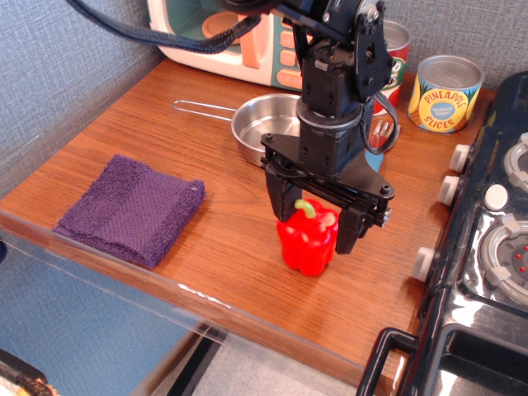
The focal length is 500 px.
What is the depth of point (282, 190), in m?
0.36
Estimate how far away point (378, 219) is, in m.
0.33
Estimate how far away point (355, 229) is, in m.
0.33
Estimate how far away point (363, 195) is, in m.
0.33
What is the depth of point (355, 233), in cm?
33.2
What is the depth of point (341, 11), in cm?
23.4
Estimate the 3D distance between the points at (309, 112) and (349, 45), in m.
0.04
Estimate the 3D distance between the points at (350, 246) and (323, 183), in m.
0.05
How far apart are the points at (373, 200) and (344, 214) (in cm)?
2.0
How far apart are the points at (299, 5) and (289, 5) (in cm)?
0.6
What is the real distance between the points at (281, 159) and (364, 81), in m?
0.10
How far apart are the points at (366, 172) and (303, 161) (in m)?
0.04
